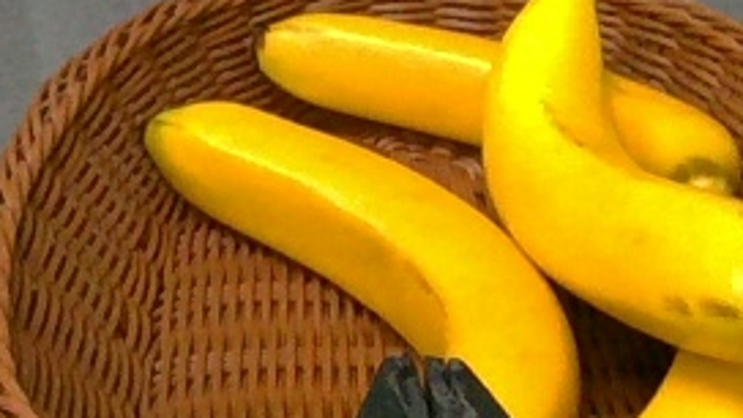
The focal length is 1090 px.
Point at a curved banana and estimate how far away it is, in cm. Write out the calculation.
Position in the image: (315, 195)
Endpoints: (351, 294), (433, 181)
Size in pixels = √((433 - 351)² + (294 - 181)²) = 140 px
Actual size ≈ 4.3 cm
Distance = focal length · actual size / size in pixels = 1090 · 4.3 / 140 = 33.5 cm
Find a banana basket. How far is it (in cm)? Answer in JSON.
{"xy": [159, 383], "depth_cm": 31.2}
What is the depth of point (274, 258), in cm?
36.3
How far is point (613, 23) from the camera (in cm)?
42.0
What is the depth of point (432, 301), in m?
0.30
